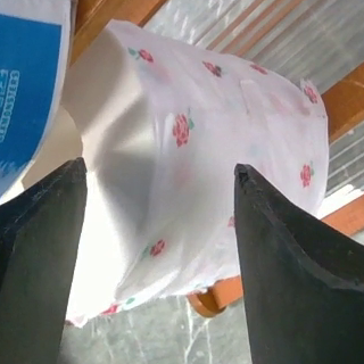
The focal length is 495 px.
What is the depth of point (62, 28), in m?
0.127
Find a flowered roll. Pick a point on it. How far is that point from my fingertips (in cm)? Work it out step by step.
Where the fingertips would meet: pixel (157, 172), depth ≈ 14.9 cm
Flowered roll: pixel (197, 148), depth ≈ 15.6 cm
Forward = object depth - fingertip depth = 15.6 - 14.9 = 0.7 cm
Right of the fingertips ≈ 1.2 cm
Down from the fingertips ≈ -0.7 cm
Distance = √(forward² + right² + down²) = √(0.7² + 1.2² + (-0.7)²) = 1.6 cm
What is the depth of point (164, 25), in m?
0.493
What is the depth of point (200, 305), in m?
0.419
